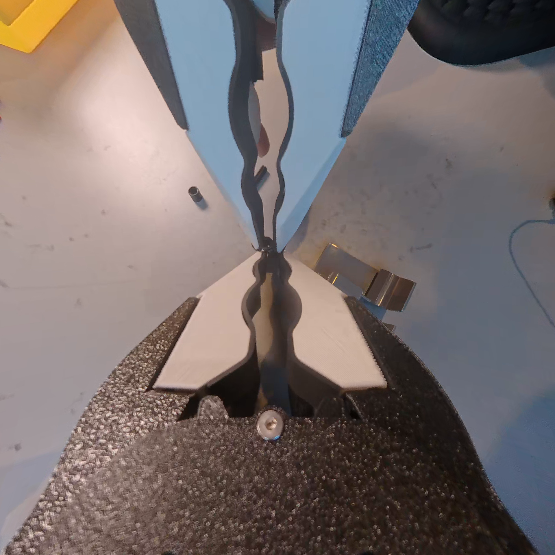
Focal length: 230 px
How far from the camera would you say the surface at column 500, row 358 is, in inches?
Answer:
I'd say 5.5 inches.
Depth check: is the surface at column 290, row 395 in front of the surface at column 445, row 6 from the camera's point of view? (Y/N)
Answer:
Y.
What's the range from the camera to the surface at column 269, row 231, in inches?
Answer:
6.3 inches from the camera.
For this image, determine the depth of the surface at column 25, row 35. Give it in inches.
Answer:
That's 7.4 inches.
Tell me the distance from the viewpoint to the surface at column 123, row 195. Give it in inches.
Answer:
About 6.6 inches from the camera.
